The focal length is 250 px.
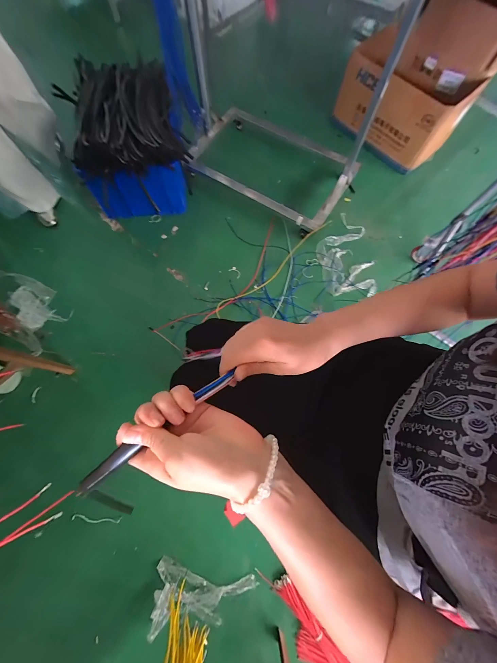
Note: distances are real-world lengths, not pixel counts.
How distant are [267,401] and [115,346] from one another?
0.949m

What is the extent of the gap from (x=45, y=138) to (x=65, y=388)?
1.249 metres

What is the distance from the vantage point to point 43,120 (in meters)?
1.190

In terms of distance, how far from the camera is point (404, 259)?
3.866 feet

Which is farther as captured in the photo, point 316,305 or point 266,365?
point 316,305

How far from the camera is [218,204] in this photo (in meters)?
1.335

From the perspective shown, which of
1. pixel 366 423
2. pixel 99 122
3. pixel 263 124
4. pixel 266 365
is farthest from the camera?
pixel 263 124

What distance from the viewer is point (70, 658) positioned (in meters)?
0.871

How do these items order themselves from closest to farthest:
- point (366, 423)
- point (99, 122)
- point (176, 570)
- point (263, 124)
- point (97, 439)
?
1. point (366, 423)
2. point (176, 570)
3. point (97, 439)
4. point (99, 122)
5. point (263, 124)

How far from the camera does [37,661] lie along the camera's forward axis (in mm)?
834

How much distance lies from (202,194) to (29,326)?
3.294 ft

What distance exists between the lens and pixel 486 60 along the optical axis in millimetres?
1167

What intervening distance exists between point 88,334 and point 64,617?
1.075 meters

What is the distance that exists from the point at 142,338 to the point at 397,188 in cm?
155.8

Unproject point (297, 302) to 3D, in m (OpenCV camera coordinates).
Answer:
(0.224, -0.134, 1.158)

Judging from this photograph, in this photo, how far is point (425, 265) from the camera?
0.731 meters

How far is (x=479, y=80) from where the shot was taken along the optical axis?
1201 millimetres

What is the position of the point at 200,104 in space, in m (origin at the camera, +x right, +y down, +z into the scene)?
(-0.243, -1.144, 1.282)

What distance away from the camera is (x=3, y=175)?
1134mm

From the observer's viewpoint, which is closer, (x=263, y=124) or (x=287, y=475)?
(x=287, y=475)

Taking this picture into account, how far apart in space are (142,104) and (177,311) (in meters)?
0.914

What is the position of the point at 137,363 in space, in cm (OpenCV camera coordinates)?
(-47.9, 14.0, 109.8)

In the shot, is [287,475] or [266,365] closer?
[287,475]
